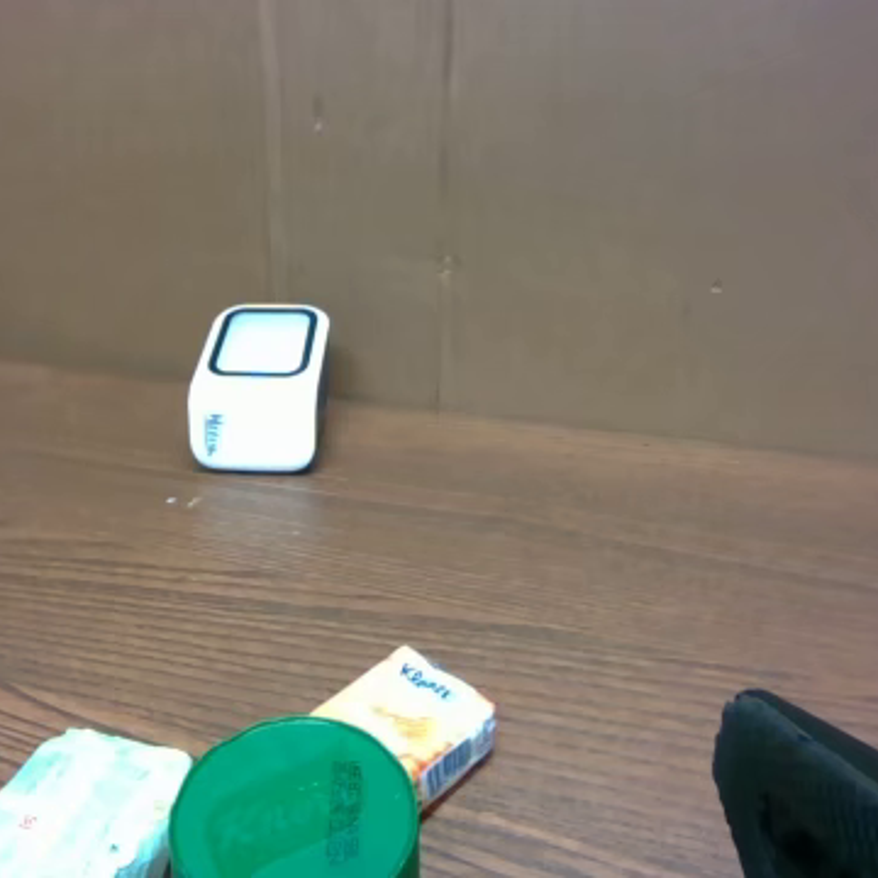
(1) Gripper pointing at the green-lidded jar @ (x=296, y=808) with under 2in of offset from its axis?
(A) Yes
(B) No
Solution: (B)
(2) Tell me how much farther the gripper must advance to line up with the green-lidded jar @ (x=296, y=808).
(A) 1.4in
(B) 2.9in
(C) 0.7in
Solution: (B)
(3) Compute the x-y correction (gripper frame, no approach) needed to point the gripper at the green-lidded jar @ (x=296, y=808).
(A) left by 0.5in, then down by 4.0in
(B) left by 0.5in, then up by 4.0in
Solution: (A)
